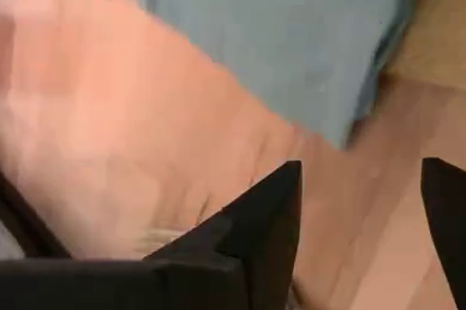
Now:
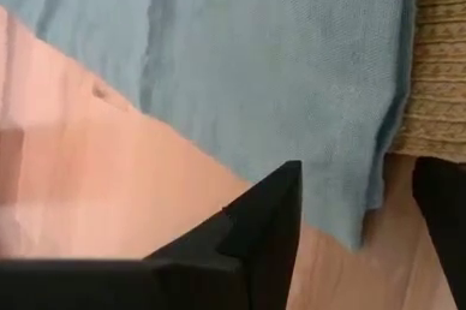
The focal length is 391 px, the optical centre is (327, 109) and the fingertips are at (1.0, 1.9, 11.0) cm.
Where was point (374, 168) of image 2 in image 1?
[366, 89]
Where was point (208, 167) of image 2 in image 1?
[212, 72]
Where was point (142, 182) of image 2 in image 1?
[144, 80]
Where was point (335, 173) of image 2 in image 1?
[330, 90]
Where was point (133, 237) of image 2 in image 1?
[133, 132]
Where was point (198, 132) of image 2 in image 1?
[203, 41]
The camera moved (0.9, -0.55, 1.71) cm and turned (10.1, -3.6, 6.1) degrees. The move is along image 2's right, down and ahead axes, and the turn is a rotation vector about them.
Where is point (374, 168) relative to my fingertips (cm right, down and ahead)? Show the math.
Same point in image 1: (366, 89)
Lens distortion: small
Corrected for the turn = (366, 89) rotated by (-10.1, 3.6, -6.1) degrees = (393, 153)
Parallax in x = 393 - 374 = 19 px
Pixels from centre = 393 - 327 = 66 px
Depth = (focal length * move right - pixels from centre * move ahead) / parallax = (391 * 0.9 - 66 * 1.71) / 19 = (351.9 - 112.86) / 19 = 239.04 / 19 = 12.6 cm
Right of the camera = (x - centre x) * depth / focal length = (374 - 327) * 12.6 / 391 = 1.5 cm
Down from the camera = (y - centre y) * depth / focal length = (168 - 109) * 12.6 / 391 = 1.9 cm
From the fingertips = (right, down, depth) - fingertips = (1.5, 1.9, 12.6) - (1.0, 1.9, 11.0) = (0.5, 0.0, 1.6) cm
Between the fingers? no
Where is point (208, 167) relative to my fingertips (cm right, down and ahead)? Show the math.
Same point in image 1: (212, 72)
Lens distortion: small
Corrected for the turn = (212, 72) rotated by (-10.1, 3.6, -6.1) degrees = (239, 152)
Parallax in x = 239 - 208 = 31 px
Pixels from centre = 239 - 327 = -88 px
Depth = (focal length * move right - pixels from centre * move ahead) / parallax = (391 * 0.9 - (-88) * 1.71) / 31 = (351.9 - (-150.48)) / 31 = 502.38 / 31 = 16.2 cm
Right of the camera = (x - centre x) * depth / focal length = (208 - 327) * 16.2 / 391 = -4.9 cm
Down from the camera = (y - centre y) * depth / focal length = (167 - 109) * 16.2 / 391 = 2.4 cm
From the fingertips = (right, down, depth) - fingertips = (-4.9, 2.4, 16.2) - (1.0, 1.9, 11.0) = (-5.9, 0.5, 5.2) cm
Between the fingers? no
